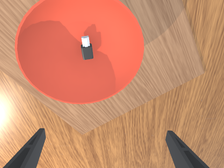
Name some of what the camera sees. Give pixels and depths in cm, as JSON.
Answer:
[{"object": "bowl", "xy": [61, 51], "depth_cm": 29.4}, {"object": "plug", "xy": [86, 48], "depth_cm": 28.4}]

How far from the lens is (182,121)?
47.8cm

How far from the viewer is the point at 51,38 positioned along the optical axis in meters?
0.275

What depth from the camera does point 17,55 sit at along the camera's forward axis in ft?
0.763

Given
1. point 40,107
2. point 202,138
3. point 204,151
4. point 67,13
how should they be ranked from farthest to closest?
point 204,151 → point 202,138 → point 40,107 → point 67,13

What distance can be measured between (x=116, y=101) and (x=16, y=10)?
0.252 metres

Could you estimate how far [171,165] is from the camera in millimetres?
627

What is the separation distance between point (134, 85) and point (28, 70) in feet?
0.684

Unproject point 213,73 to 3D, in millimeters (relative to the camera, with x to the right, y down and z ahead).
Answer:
(211, -22, 392)

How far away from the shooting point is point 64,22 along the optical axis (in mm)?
265

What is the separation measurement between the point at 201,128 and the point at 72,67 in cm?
40.3

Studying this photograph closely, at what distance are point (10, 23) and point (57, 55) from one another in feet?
0.277

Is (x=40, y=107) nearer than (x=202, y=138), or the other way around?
(x=40, y=107)

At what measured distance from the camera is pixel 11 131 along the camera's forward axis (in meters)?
0.400

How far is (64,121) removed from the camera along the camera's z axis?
408mm

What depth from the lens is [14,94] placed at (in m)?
0.337

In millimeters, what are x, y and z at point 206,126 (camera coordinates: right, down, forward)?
(257, 117, 511)
